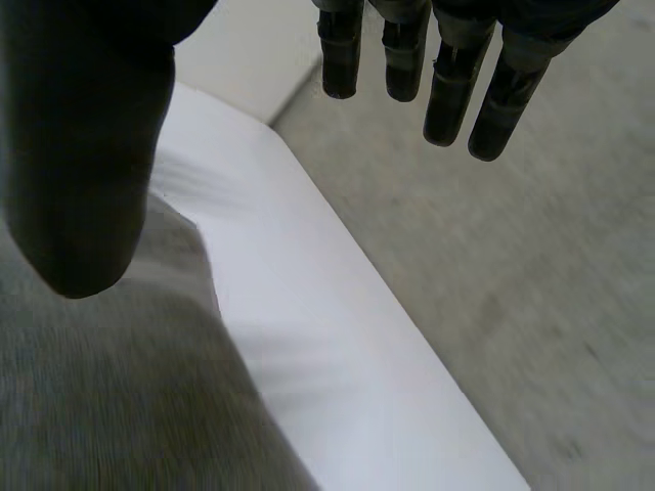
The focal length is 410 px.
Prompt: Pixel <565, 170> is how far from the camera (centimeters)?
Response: 53.7 centimeters.

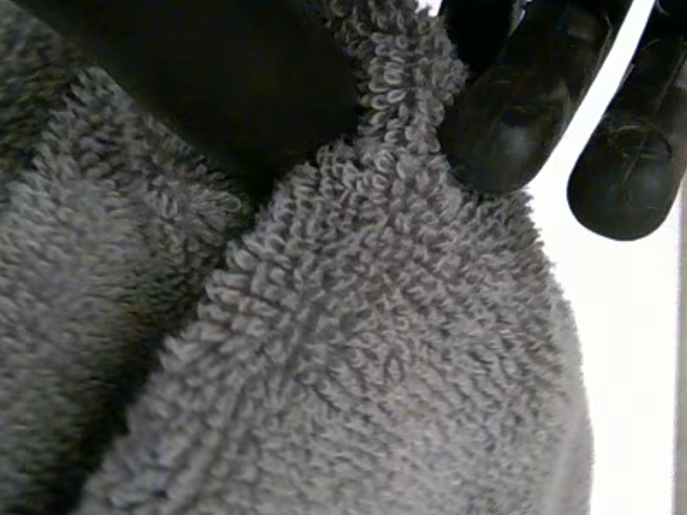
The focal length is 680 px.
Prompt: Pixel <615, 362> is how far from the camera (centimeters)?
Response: 48.7 centimeters.

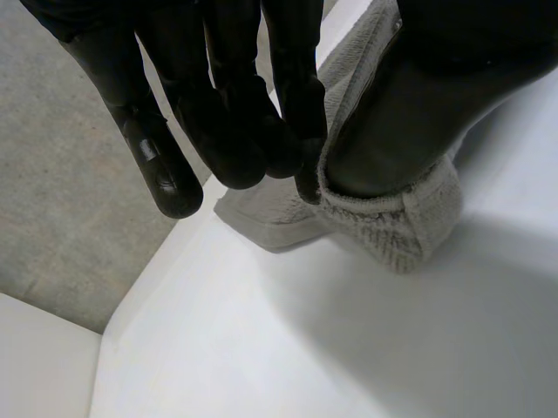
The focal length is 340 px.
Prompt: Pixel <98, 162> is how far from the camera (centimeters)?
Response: 57.2 centimeters.

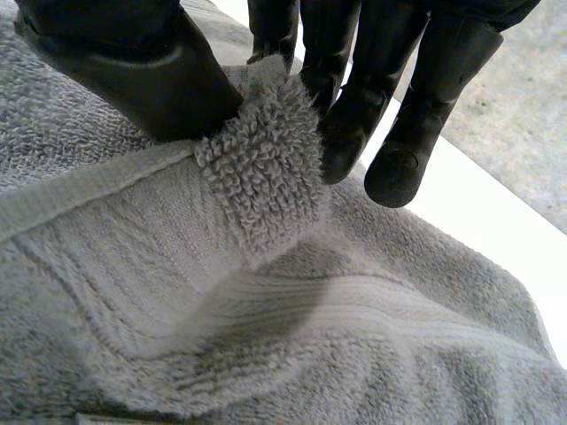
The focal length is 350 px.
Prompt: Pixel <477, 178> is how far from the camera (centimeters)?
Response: 53.1 centimeters.

